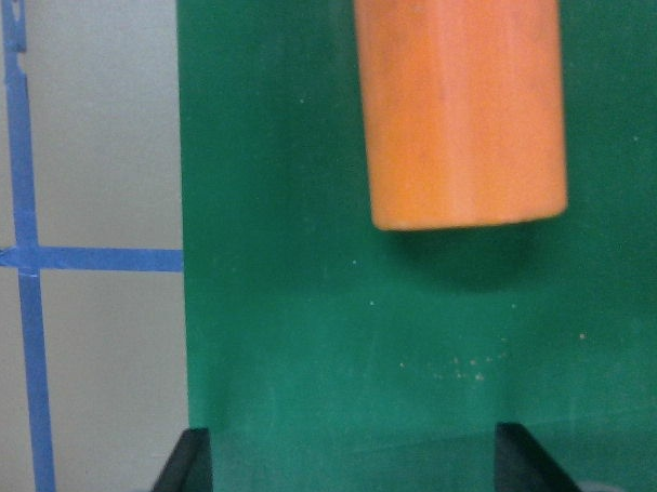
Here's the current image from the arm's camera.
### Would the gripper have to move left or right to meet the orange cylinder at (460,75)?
Pretty sure it's right.

